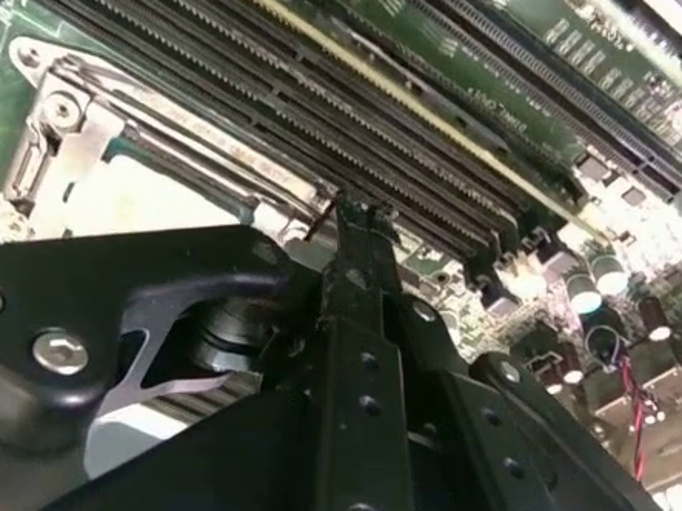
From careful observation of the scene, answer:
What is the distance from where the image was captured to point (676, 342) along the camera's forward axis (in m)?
0.186

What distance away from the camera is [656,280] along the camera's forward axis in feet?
0.594

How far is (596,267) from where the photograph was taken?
0.572ft

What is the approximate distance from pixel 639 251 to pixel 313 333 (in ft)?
0.374

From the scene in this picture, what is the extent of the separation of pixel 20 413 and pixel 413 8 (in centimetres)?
11.2

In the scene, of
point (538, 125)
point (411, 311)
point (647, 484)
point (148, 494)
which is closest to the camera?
point (148, 494)

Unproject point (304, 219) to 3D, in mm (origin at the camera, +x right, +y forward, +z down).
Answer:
(-10, 167, -10)

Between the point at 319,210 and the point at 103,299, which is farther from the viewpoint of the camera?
the point at 319,210

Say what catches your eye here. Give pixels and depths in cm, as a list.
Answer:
- cover [68,156]: 15.5 cm

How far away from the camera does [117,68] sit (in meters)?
0.144

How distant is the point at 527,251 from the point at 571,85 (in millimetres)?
45

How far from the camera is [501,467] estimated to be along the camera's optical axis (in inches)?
3.19

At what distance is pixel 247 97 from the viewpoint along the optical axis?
14.7 cm

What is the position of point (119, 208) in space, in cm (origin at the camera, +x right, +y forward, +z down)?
(-6.1, 16.4, -1.3)

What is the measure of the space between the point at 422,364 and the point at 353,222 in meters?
0.051

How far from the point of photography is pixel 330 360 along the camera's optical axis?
0.286ft

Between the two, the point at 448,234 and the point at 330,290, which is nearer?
the point at 330,290

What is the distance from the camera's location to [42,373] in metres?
0.065
